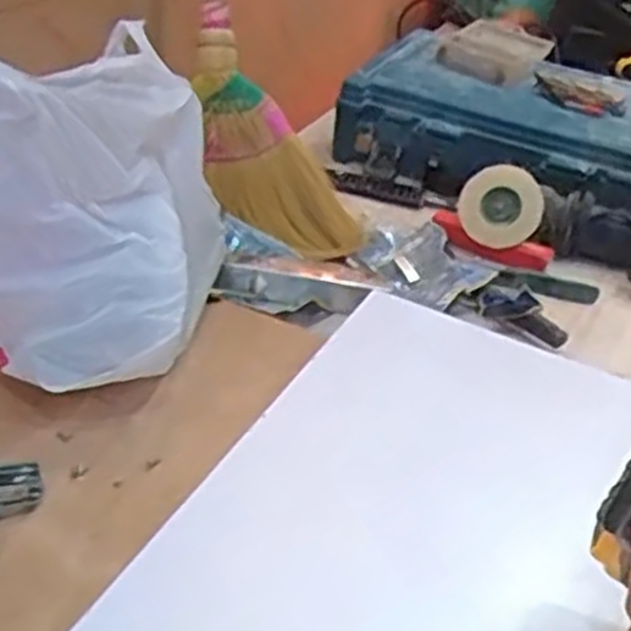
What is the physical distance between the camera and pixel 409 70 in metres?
1.326

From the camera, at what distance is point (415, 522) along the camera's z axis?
2.502ft

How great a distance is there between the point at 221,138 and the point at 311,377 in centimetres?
34.3

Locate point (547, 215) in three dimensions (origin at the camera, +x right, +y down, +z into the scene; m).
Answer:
(0.280, -0.120, 1.103)

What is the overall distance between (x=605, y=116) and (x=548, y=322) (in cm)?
43.3

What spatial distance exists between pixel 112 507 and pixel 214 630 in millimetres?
149

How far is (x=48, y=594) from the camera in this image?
60.5 centimetres

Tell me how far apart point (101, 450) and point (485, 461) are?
371 millimetres

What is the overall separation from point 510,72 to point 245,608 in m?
0.992

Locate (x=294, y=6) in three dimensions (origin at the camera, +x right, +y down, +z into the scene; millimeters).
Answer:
(-37, -530, 1557)

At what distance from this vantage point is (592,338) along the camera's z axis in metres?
1.014

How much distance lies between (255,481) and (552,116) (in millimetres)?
786

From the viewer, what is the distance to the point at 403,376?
2.906 feet

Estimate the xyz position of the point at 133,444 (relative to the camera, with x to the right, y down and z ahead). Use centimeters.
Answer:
(-15.2, 10.8, 73.3)

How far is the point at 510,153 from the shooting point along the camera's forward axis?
49.33 inches

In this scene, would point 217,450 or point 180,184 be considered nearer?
point 217,450

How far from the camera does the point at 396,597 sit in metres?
0.659

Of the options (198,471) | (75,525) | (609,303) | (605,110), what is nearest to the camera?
(75,525)

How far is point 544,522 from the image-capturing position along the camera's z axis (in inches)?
33.05

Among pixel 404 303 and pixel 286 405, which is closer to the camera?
pixel 286 405

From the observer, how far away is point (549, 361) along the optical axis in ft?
3.110

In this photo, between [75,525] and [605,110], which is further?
[605,110]

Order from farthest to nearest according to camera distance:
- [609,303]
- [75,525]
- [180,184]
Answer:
[609,303] → [180,184] → [75,525]
